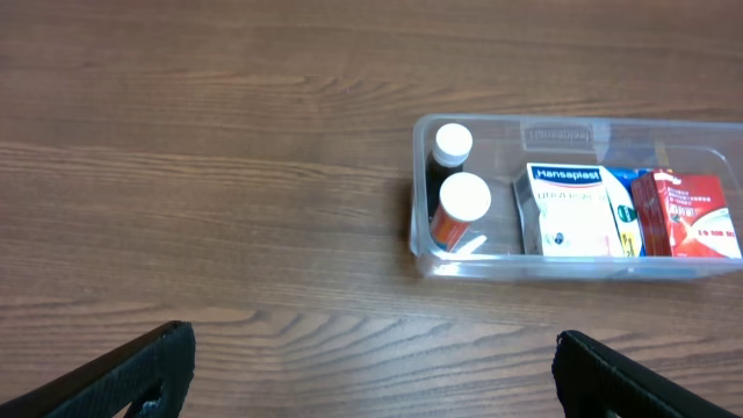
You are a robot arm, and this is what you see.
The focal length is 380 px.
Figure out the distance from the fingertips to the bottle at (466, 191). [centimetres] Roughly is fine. About 18 cm from the bottle at (466, 191).
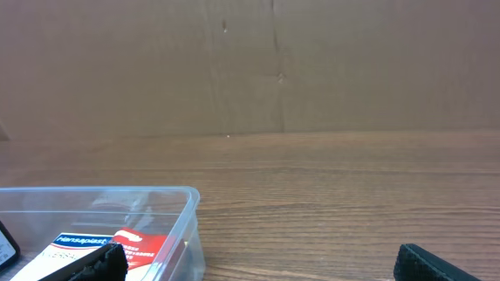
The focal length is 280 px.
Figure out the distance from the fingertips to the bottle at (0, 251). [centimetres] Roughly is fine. About 41 cm from the bottle at (0, 251).
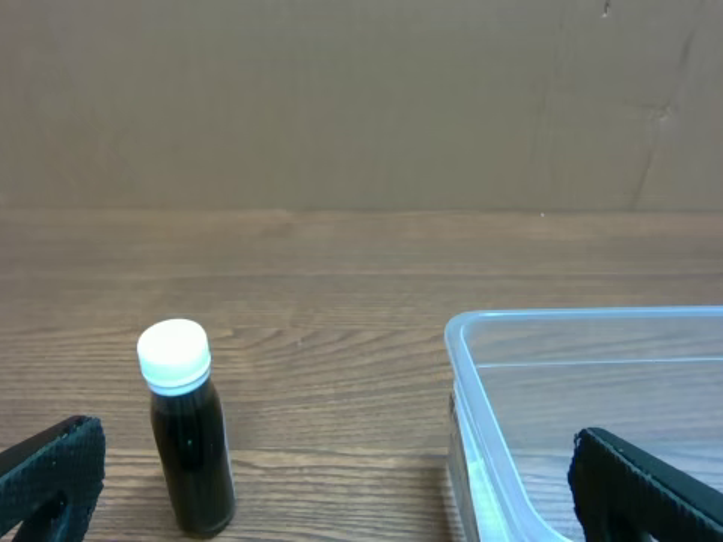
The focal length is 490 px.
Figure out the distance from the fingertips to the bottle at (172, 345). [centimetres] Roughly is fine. About 13 cm from the bottle at (172, 345).
